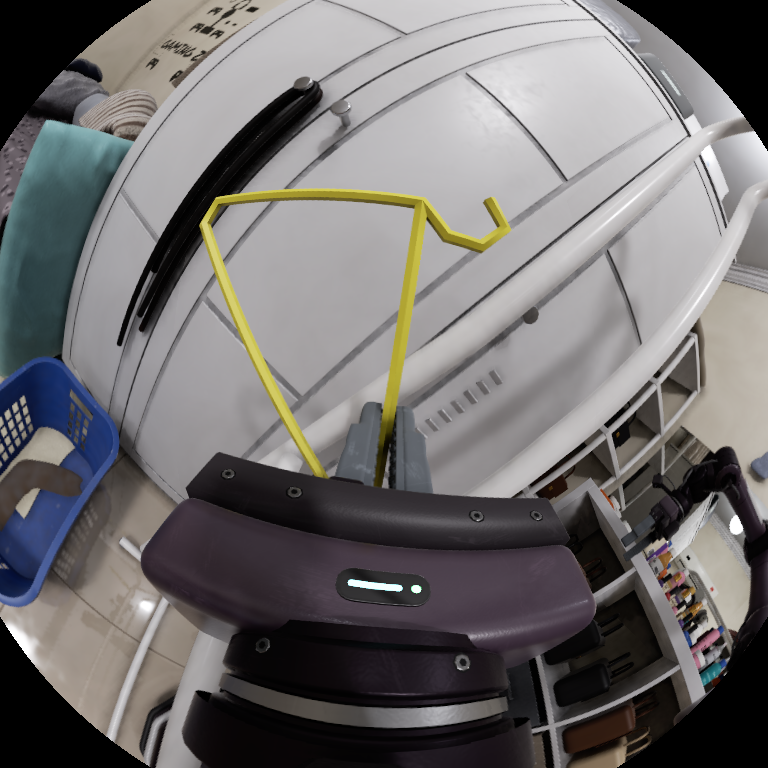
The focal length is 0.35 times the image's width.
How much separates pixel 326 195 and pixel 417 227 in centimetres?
5.7

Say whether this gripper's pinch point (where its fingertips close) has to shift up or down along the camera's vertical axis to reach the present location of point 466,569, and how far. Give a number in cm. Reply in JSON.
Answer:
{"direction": "down", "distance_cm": 2.1}

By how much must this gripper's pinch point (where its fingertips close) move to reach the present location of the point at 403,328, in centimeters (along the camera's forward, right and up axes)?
(-2.7, 0.8, 4.9)

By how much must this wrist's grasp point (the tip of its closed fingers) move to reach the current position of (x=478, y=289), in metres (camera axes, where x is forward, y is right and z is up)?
(0.218, 0.143, 0.166)

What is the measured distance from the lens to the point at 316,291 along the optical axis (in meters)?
0.390

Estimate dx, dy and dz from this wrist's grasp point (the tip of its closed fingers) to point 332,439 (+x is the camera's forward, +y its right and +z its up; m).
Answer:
(0.068, -0.047, -0.028)

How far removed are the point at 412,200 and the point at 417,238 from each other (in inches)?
0.98

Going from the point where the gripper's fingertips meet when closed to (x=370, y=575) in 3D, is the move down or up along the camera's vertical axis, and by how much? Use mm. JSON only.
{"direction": "down", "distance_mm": 18}

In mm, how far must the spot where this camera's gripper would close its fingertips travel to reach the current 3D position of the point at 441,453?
374

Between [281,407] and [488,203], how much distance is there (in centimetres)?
16.9

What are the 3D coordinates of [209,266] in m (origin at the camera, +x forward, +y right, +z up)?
(0.371, -0.303, 0.204)

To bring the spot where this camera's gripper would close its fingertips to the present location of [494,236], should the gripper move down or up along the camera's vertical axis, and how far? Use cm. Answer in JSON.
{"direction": "up", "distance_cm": 10.3}

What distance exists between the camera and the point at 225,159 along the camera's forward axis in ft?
0.914

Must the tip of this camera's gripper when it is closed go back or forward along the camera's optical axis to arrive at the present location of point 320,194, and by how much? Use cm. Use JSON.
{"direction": "back", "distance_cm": 3.6}

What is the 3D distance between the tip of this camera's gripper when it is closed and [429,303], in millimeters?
279

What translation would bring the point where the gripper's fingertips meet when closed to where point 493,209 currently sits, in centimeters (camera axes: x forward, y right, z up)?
(-3.7, 6.2, 12.2)

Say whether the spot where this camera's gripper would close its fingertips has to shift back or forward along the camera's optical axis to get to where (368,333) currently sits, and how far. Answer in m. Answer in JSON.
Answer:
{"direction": "forward", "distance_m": 0.253}

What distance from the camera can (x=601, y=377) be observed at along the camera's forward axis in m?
0.427

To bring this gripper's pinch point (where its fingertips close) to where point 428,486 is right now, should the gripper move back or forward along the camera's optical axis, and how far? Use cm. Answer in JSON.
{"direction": "back", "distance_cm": 6.8}

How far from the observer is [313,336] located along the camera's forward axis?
1.376 feet
